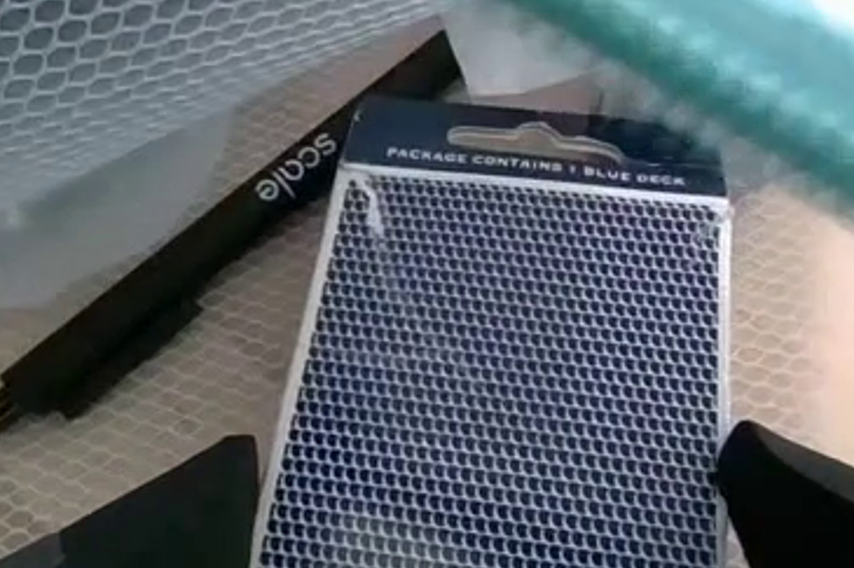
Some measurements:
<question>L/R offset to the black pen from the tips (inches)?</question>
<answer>2.1 to the left</answer>
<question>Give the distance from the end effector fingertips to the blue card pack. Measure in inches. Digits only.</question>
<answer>0.3</answer>
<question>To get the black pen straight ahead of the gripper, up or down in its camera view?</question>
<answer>up</answer>
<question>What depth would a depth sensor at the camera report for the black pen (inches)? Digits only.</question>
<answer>5.3</answer>
